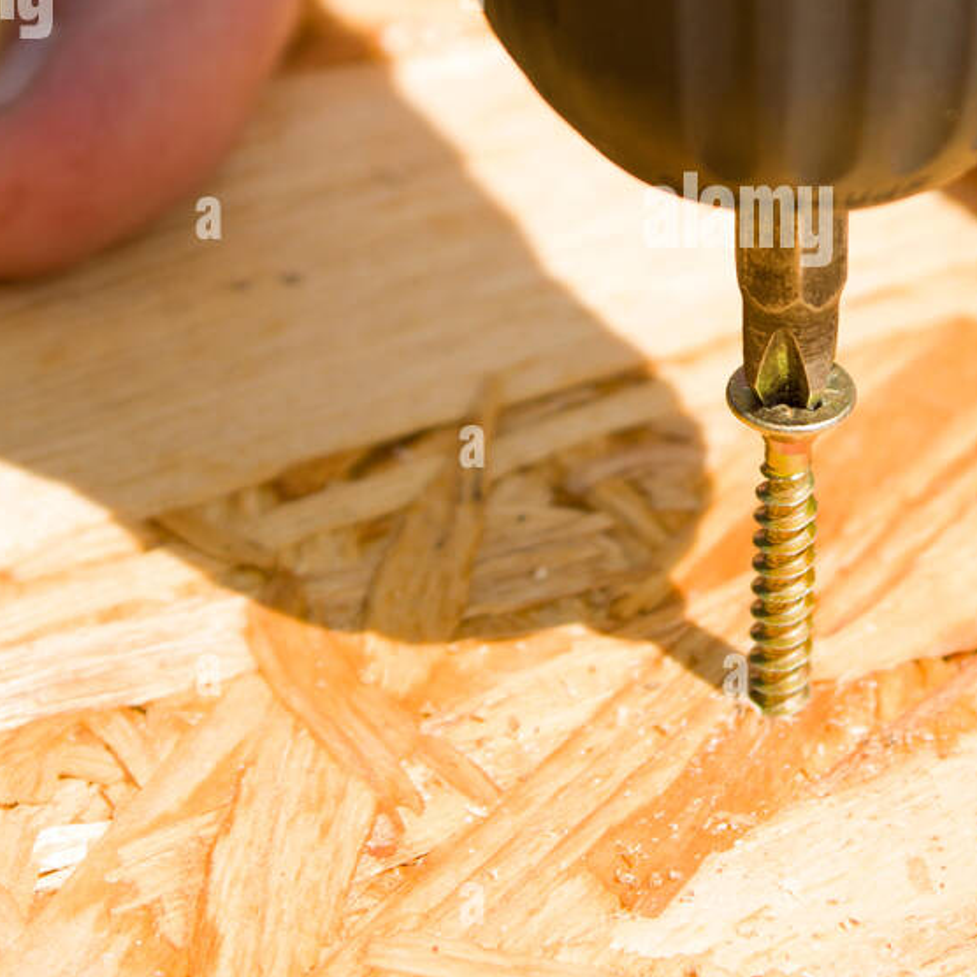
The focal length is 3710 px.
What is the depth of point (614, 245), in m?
0.32
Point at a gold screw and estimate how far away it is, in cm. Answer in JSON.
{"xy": [786, 540], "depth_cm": 25.9}
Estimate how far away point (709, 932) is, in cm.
25.6
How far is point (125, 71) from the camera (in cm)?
31.5
